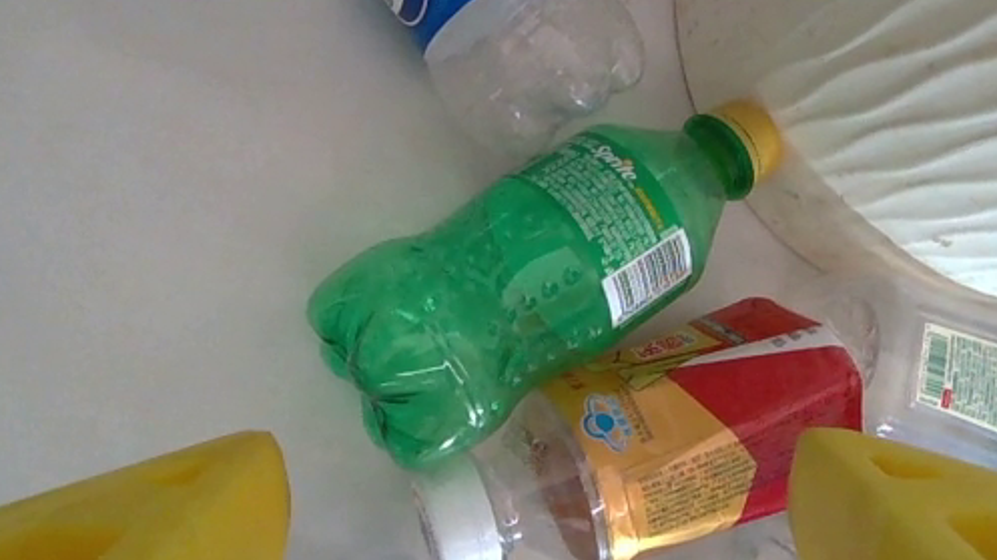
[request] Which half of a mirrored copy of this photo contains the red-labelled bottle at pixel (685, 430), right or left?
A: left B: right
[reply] A
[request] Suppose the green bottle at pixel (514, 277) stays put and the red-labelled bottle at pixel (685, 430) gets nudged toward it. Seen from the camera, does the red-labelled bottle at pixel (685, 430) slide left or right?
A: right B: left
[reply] B
